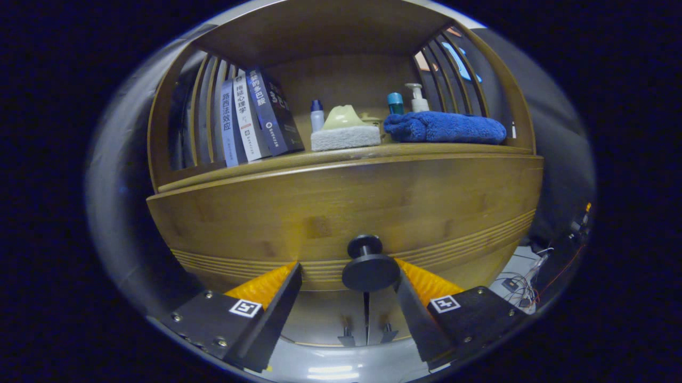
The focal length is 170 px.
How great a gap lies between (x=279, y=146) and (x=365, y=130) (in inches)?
8.56

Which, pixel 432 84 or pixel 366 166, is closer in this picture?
pixel 366 166

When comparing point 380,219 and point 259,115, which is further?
point 259,115

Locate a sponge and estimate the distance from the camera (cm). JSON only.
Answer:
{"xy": [345, 135], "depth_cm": 14.9}

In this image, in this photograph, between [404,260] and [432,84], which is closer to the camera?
[404,260]

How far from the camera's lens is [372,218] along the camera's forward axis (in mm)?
123

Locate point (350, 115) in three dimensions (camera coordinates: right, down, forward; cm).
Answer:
(0.6, -9.5, 15.6)

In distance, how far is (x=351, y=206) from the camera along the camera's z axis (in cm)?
11.9

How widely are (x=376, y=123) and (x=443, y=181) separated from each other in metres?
0.28

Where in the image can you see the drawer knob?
[370, 268]

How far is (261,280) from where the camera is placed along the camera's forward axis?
100 millimetres

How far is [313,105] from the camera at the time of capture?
34.9 cm

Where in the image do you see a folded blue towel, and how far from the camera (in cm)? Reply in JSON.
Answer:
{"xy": [445, 127], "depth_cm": 17.2}

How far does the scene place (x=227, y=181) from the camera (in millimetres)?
115

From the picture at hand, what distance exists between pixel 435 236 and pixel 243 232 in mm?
160

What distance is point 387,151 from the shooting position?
12.9 centimetres

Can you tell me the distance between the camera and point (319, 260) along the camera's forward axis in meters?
0.13

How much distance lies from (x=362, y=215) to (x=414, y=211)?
40 mm

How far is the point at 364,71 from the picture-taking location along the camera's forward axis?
14.92 inches

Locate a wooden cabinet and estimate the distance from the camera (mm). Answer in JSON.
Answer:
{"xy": [341, 213], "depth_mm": 121}

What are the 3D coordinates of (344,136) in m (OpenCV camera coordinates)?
(0.000, -0.064, 0.149)
